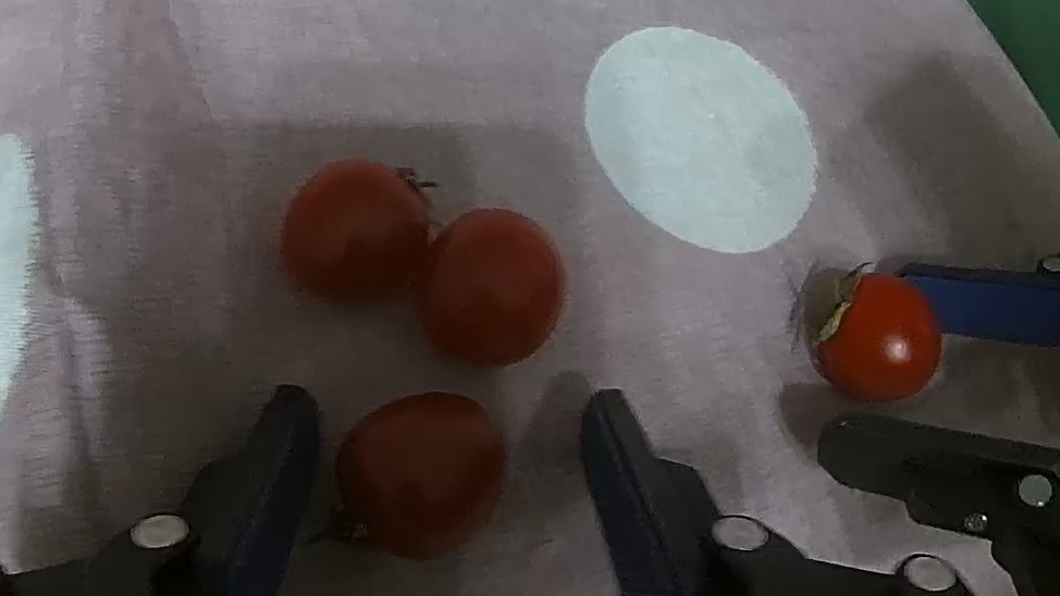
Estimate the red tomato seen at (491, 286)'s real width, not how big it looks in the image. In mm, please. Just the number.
28

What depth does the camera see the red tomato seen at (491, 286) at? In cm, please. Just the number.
11.9

